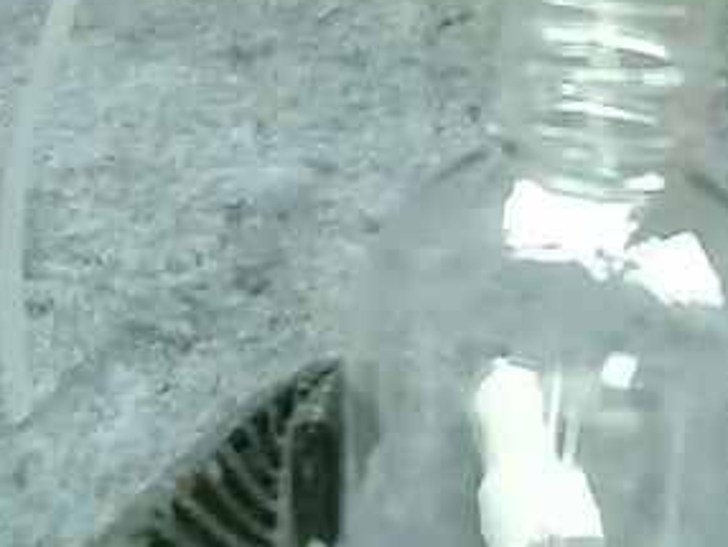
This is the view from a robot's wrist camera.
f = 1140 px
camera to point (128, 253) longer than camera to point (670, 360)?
yes

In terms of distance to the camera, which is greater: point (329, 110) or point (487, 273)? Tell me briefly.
As for point (329, 110) and point (487, 273), the farther away is point (329, 110).

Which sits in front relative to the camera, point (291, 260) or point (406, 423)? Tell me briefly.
Between point (291, 260) and point (406, 423), the one that comes first in depth is point (406, 423).

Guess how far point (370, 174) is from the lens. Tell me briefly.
In camera coordinates, point (370, 174) has a depth of 28.4 centimeters.

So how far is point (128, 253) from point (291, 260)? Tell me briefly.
Point (291, 260) lies at a distance from point (128, 253) of about 4.0 centimeters.

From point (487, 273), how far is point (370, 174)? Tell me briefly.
A straight line from point (487, 273) to point (370, 174) would be 17.5 centimeters long.

